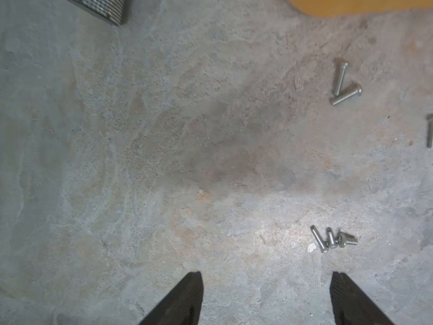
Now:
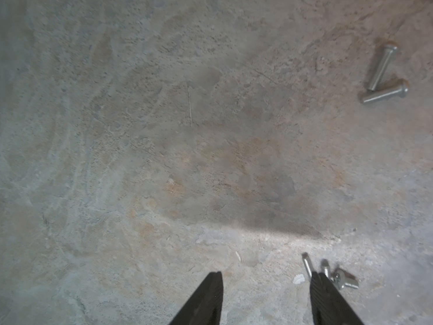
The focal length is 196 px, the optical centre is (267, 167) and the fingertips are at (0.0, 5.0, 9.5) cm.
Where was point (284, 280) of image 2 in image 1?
[300, 251]
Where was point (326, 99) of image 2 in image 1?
[306, 107]
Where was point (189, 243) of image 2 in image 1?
[221, 238]
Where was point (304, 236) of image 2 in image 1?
[309, 212]
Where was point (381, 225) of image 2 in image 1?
[365, 192]
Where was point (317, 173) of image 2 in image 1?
[310, 162]
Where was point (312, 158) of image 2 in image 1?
[304, 152]
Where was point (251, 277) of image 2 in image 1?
[274, 254]
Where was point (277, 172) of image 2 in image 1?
[280, 168]
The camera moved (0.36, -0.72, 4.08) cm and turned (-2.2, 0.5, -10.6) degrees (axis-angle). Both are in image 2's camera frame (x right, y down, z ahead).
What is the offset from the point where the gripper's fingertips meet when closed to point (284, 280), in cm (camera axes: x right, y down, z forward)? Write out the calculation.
In image 1: (300, 251)
Lens distortion: small
Without the rotation = (300, 251) rotated by (2.2, -0.5, 10.6) degrees = (283, 247)
Parallax in y = 247 − 280 = -33 px
Pixels from centre = 247 − 167 = 80 px
Depth = (focal length × move down − pixels from centre × move ahead) / parallax = (196 × (-0.72) − 80 × 4.08) / (-33) = (-141.12 − 326.4) / (-33) = -467.52 / (-33) = 14.2 cm
Right of the camera ≈ 1.2 cm
Down from the camera ≈ 7.7 cm
Offset = (right, down, depth) − fingertips = (1.2, 7.7, 14.2) − (0.0, 5.0, 9.5) = (1.2, 2.7, 4.7) cm
If I closed now, would that point be between the fingertips? no
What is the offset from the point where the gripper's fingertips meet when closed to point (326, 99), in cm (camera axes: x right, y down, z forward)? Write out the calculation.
In image 1: (306, 107)
Lens distortion: small, but non-square pixels can throw off triangulation
Estimated depth ≈ 11.7 cm
Right of the camera ≈ 3.5 cm
Down from the camera ≈ -3.8 cm
Offset = (right, down, depth) − fingertips = (3.5, -3.8, 11.7) − (0.0, 5.0, 9.5) = (3.5, -8.8, 2.2) cm
If I closed now, would that point be between the fingertips? no
